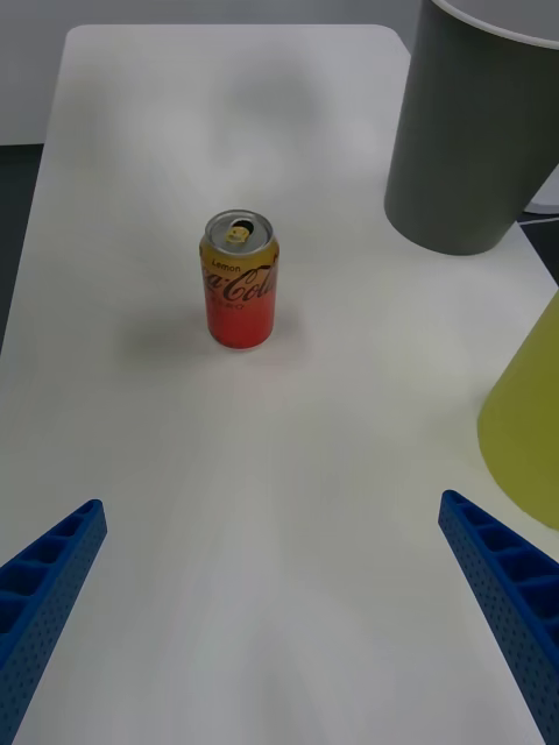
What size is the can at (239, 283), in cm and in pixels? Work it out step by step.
Physical span ~ 12.8 cm
Opposite edges: (239, 210), (239, 347)
Apparent span = 347 - 210 = 137 px
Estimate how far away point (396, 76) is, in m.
0.793
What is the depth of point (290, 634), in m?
0.322
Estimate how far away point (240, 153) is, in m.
0.641
